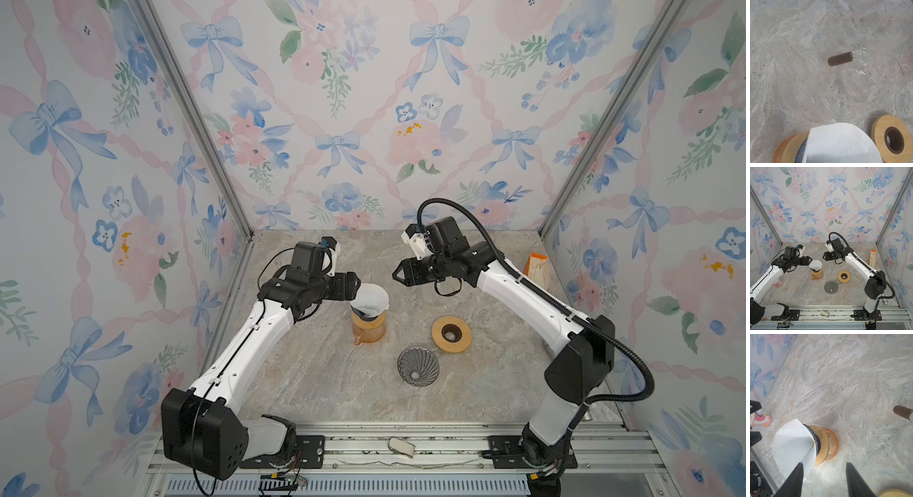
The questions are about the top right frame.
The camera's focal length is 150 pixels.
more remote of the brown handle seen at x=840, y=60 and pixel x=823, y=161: brown handle seen at x=840, y=60
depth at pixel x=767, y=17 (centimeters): 37.6
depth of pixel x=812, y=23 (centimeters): 44.2
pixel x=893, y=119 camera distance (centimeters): 42.7
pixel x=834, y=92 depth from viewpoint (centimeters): 39.4
